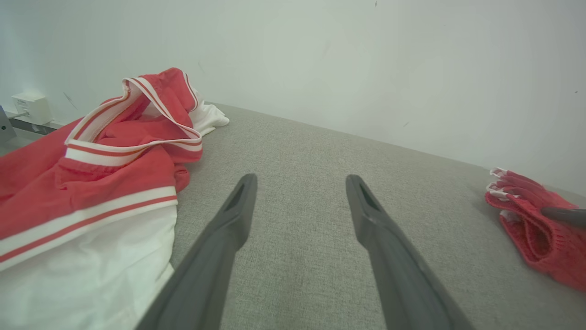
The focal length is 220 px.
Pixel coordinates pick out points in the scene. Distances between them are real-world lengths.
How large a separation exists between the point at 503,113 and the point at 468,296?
2.052ft

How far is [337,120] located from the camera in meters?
0.637

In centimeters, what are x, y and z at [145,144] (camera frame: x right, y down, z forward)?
(-13.0, -2.8, 19.2)

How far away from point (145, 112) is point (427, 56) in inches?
24.28

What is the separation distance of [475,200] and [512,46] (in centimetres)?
46.6

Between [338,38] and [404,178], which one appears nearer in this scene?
[404,178]

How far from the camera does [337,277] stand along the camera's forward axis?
19.0 centimetres

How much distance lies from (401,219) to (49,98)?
1104 millimetres

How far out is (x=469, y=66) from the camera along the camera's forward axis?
1.734ft

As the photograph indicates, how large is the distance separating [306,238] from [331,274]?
41 mm

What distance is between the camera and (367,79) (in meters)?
0.573

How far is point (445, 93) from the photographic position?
568 mm

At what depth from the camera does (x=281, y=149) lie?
336mm

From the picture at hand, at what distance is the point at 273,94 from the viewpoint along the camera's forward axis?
61.8cm

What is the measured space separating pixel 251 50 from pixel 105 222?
0.546m

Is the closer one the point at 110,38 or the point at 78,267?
the point at 78,267

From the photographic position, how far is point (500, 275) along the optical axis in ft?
0.716

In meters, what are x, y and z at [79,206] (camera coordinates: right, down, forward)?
(-0.139, 0.021, 0.138)

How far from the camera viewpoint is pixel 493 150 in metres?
0.626

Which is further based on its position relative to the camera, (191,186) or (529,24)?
(529,24)

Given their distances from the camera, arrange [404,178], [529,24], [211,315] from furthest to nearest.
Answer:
[529,24]
[404,178]
[211,315]

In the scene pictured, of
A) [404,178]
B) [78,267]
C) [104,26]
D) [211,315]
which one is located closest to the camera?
[211,315]

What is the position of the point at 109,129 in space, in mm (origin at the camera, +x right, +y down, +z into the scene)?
(-193, -48, 224)
